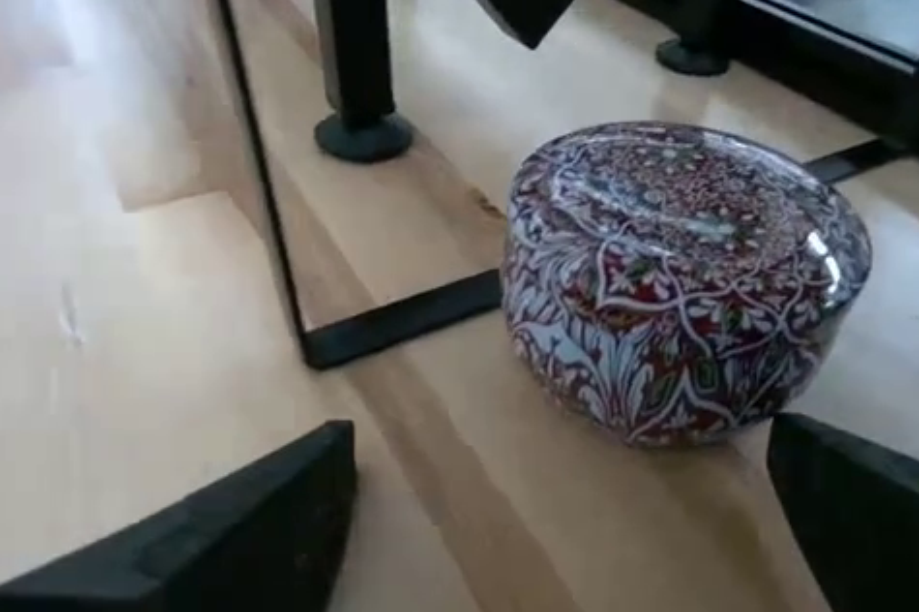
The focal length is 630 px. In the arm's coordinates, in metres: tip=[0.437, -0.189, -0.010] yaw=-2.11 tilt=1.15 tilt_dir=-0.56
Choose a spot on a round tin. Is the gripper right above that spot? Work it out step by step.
Round tin: pixel (685, 277)
Spot straight below the gripper: (567, 450)
Error right in the picture: about 0.014 m
Error up in the picture: about 0.006 m
Picture right, in the arm's axes = (cos(yaw), sin(yaw)) = (cos(-2.11), sin(-2.11)) = (-0.513, -0.858)
Picture up, in the arm's axes = (-sin(yaw), cos(yaw)) = (0.858, -0.513)
Move = error right * picture right + error up * picture up = 0.014 * (-0.513, -0.858) + 0.006 * (0.858, -0.513) = (-0.002, -0.015) m
Target = tip + move = (0.437, -0.189) + (-0.002, -0.015) = (0.435, -0.204) m
Distance to move = sqrt((-0.002)^2 + (-0.015)^2) = 0.015 m
Lined up (within 0.02 m)? 0.015 < 0.02, so yes
